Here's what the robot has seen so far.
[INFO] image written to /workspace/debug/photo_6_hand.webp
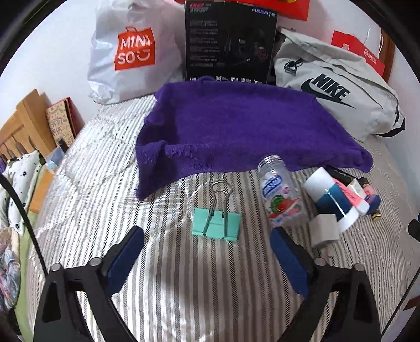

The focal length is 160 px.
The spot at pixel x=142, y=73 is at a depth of 259 mm.
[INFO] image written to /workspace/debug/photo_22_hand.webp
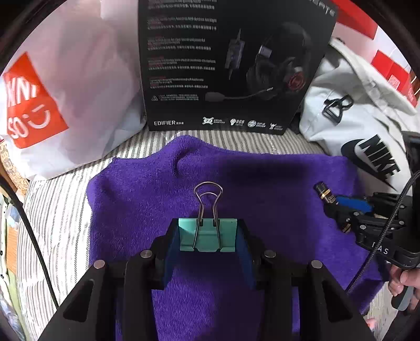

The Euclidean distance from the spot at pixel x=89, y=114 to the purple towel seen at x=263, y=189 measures 194 mm.
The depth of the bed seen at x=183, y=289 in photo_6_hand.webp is 114 mm.
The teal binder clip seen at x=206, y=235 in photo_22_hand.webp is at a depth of 111 mm.
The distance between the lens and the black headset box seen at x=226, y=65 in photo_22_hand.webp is 137 mm.
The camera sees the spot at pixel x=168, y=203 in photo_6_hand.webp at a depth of 165 mm.
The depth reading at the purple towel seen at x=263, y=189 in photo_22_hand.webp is 170 mm.
